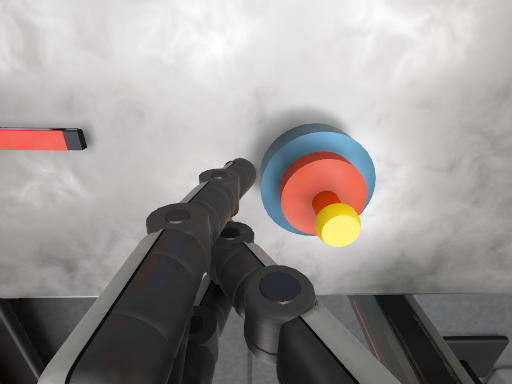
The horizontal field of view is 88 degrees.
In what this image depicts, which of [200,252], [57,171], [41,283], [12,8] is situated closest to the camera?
[200,252]

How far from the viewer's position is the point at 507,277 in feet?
1.724

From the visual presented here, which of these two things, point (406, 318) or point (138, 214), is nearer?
point (138, 214)

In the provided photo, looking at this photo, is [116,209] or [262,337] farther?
[116,209]

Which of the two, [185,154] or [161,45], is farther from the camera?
[185,154]

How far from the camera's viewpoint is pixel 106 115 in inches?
14.56

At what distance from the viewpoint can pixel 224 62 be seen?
344 millimetres

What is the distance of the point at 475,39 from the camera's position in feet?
1.115

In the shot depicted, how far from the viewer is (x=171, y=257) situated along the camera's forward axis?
0.204ft

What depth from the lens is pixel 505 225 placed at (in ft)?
1.541

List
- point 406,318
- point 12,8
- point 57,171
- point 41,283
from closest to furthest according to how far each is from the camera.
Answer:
point 12,8 → point 57,171 → point 41,283 → point 406,318

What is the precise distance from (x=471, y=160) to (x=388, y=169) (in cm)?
12.8

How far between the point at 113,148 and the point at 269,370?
6.987 feet

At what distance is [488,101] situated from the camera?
37.5cm

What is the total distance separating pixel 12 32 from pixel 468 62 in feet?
1.890

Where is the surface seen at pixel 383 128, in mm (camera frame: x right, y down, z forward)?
(185, -92, 388)

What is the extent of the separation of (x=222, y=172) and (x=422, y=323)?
3.426ft

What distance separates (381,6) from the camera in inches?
12.67

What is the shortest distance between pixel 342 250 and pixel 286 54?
1.108 feet

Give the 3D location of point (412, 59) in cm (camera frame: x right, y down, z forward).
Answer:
(20.4, -17.3, 34.8)

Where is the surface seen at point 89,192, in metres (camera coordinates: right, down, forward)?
(-0.262, 0.001, 0.421)

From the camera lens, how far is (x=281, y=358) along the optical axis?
0.223 ft

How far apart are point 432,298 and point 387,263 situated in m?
1.562
